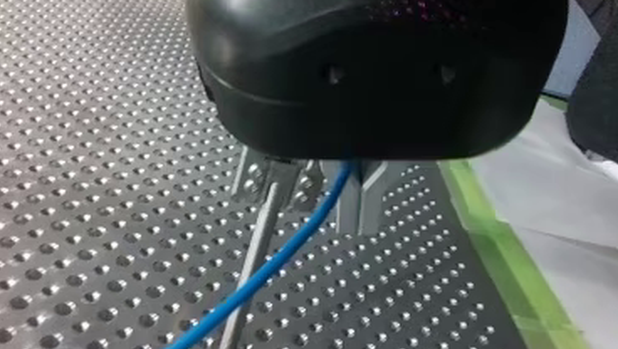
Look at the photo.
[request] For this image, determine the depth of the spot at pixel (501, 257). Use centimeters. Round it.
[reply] About 40 centimeters.
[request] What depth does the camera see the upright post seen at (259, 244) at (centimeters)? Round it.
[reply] It's about 21 centimeters away.
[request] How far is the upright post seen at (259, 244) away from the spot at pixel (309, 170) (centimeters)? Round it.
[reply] Looks like 4 centimeters.
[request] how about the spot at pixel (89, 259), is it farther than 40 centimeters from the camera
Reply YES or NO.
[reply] NO
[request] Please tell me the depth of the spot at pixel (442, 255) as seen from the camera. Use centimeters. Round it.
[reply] It's 39 centimeters away.
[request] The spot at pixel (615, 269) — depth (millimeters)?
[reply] The spot at pixel (615, 269) sits about 447 millimeters away.
